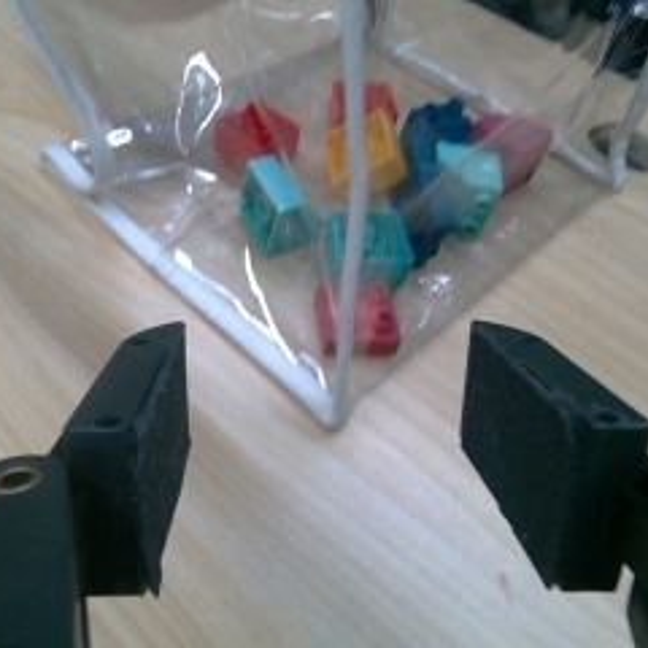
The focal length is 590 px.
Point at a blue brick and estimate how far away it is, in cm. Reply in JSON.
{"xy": [276, 209], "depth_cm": 25.2}
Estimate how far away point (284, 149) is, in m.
0.30
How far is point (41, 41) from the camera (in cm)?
22.4
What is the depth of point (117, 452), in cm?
6.9
